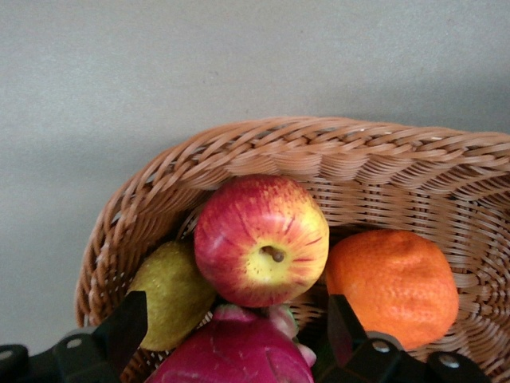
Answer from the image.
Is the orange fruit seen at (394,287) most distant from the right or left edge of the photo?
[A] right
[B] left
[B]
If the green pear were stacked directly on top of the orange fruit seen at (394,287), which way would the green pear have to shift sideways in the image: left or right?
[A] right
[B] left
[A]
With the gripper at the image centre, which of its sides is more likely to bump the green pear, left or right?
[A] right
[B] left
[B]
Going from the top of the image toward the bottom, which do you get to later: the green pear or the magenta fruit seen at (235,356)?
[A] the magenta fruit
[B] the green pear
[A]
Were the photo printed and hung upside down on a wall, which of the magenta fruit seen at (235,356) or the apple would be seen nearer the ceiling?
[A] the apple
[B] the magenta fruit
[B]
